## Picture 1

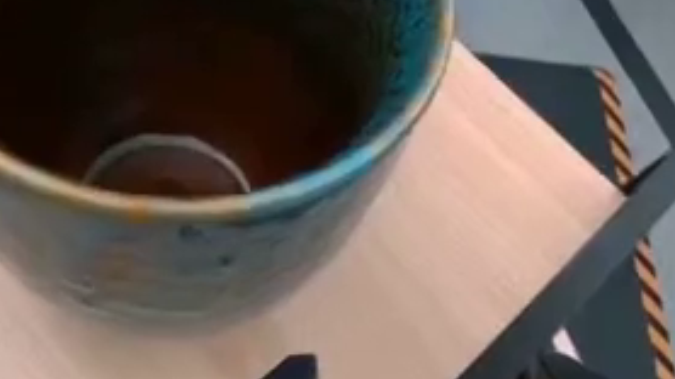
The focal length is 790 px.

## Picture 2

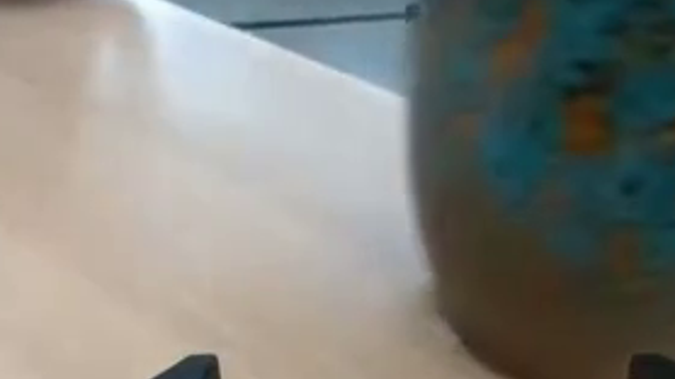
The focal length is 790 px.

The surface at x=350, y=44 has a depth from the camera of 3.056 m.
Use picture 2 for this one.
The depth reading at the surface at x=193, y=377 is 0.093 m.
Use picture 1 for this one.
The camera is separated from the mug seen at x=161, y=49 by 0.203 m.
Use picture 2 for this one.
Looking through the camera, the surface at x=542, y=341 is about 0.151 m away.
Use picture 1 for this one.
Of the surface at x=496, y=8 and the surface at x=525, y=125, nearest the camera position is the surface at x=525, y=125.
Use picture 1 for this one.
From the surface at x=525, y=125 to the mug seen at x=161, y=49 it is 0.139 m.
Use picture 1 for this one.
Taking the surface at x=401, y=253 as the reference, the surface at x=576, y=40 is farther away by 1.431 m.
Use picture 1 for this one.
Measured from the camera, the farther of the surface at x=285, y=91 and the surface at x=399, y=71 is the surface at x=285, y=91.
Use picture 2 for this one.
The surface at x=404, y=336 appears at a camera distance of 0.169 m.
